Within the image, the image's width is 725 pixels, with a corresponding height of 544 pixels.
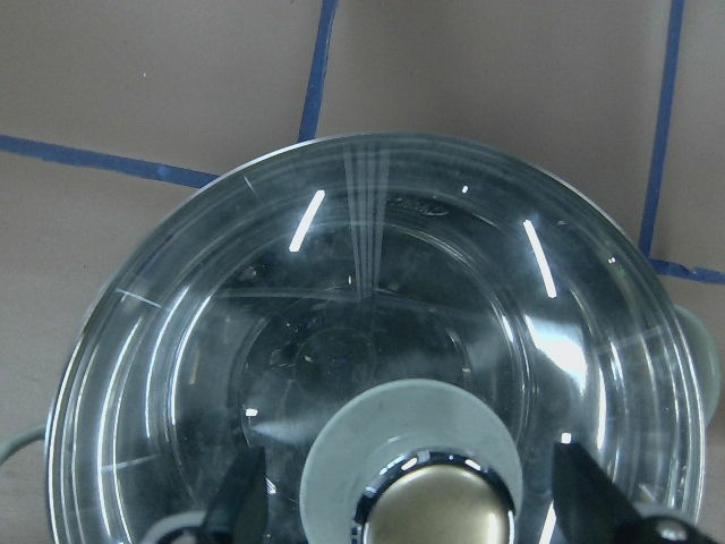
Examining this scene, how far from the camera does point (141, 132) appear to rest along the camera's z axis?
0.305 meters

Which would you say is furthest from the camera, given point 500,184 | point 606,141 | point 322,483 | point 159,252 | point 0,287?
point 606,141

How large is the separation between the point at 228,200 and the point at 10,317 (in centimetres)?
19.3

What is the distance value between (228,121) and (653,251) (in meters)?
0.293

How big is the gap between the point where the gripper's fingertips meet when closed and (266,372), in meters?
0.121

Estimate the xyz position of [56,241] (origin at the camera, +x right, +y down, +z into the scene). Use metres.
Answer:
(-0.178, -0.017, 0.299)

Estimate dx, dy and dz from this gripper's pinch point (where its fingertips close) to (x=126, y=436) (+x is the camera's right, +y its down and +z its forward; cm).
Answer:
(-10.2, 0.4, 3.6)

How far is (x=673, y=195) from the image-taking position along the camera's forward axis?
0.362m

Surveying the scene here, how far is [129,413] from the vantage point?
0.197 m

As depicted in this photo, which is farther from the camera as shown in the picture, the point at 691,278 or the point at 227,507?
the point at 691,278

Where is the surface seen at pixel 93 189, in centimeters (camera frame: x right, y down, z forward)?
(-15.8, -4.7, 30.2)

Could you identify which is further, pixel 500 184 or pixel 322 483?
pixel 500 184

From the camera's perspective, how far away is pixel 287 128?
1.045 feet

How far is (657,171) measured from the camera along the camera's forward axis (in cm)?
35.9

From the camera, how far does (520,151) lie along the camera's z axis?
34.3 centimetres

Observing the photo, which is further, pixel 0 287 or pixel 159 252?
pixel 0 287

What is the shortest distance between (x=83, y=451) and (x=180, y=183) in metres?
0.172

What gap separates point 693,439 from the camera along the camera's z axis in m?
0.202

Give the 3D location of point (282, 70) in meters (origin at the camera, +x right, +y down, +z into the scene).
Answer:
(-0.051, -0.121, 0.317)

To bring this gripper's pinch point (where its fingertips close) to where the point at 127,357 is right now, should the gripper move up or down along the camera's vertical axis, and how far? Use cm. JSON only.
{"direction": "up", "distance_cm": 2.7}

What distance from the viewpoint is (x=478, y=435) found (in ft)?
0.513

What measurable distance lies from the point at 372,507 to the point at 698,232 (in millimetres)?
337

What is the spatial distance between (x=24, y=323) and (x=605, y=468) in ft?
1.019

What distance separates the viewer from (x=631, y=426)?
0.712 feet

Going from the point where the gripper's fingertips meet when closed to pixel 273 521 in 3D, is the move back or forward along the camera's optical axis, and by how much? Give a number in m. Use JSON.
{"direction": "back", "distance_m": 0.030}

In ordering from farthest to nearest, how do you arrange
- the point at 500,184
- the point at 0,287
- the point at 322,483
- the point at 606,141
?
1. the point at 606,141
2. the point at 0,287
3. the point at 500,184
4. the point at 322,483

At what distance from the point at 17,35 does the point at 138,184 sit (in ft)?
0.344
